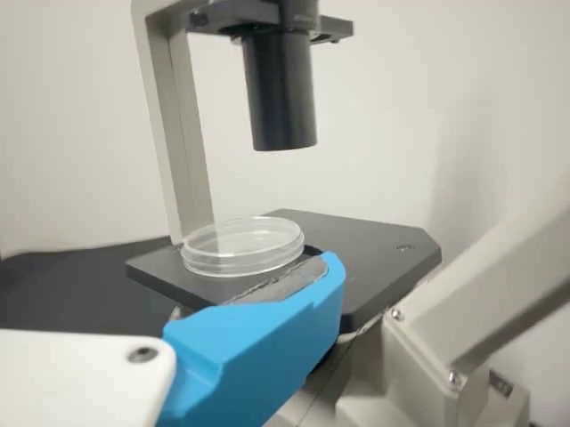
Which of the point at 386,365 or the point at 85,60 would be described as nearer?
the point at 386,365

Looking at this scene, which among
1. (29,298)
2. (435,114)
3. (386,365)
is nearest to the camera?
(386,365)

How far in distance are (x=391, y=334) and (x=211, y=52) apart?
0.656m

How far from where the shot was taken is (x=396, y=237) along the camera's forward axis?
0.302m

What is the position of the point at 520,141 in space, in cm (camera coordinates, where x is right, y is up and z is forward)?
(24.0, 7.2, 40.1)

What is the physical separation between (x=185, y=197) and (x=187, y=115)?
0.250 feet

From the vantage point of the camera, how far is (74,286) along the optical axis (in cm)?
71.3

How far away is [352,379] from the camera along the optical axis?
9.09 inches

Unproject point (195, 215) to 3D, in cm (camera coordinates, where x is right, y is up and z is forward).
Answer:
(-8.9, -0.3, 38.1)

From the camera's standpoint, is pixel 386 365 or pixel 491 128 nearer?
pixel 386 365

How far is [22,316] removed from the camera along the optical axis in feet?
2.013

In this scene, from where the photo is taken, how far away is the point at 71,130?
2.967 ft

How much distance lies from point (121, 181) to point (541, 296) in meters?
0.944

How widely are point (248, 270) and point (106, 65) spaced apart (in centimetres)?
82.3

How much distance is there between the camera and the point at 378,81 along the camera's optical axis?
503 mm

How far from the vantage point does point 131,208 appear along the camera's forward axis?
0.978 metres

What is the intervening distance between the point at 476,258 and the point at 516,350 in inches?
15.08

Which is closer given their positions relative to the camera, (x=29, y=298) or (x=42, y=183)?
(x=29, y=298)

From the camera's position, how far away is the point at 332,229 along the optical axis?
0.333m

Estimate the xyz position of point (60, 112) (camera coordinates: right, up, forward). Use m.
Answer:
(-0.512, 0.228, 0.891)

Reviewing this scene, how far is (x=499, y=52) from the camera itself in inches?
15.77

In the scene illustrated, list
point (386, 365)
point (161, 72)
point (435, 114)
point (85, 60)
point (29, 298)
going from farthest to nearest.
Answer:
point (85, 60), point (29, 298), point (435, 114), point (161, 72), point (386, 365)

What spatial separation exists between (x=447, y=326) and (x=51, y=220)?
993mm
